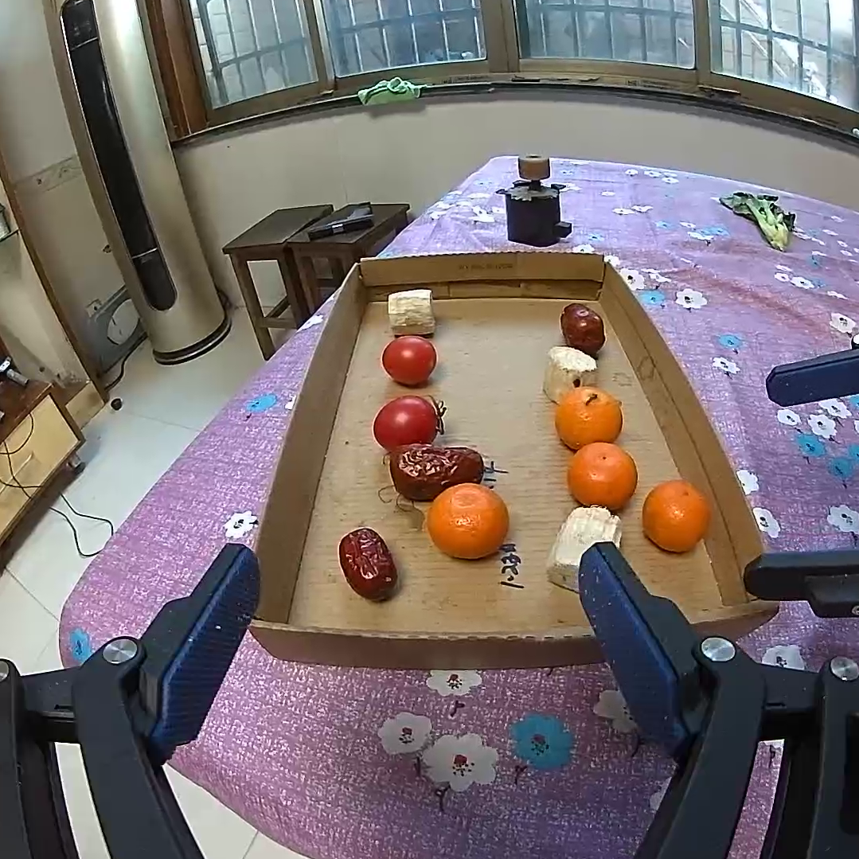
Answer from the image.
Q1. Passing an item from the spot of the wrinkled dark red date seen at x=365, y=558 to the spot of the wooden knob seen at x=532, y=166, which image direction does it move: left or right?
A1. Right

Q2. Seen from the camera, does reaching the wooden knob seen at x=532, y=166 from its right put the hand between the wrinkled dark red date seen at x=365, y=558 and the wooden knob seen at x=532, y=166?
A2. No

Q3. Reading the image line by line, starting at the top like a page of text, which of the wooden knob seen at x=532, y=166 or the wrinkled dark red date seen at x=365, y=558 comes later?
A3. The wrinkled dark red date

